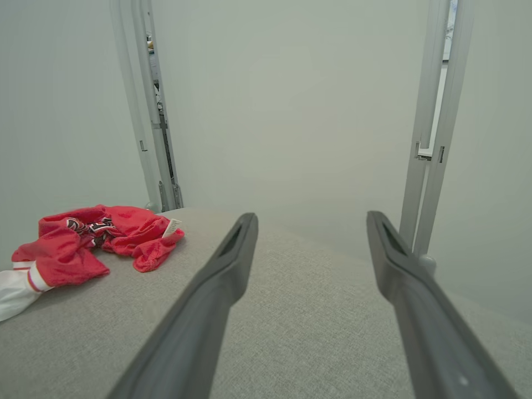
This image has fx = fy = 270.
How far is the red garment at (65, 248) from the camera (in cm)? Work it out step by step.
Physical span ~ 22.6 cm
Edge pixels: (11, 258), (164, 230)
Span in the image = sqrt((164 - 11)**2 + (258 - 230)**2) = 156 px
Depth = focal length * physical span / span in the image = 270 * 22.6 / 156 = 39.1 cm
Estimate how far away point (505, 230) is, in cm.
54.6
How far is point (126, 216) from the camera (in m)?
0.459
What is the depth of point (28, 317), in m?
0.308
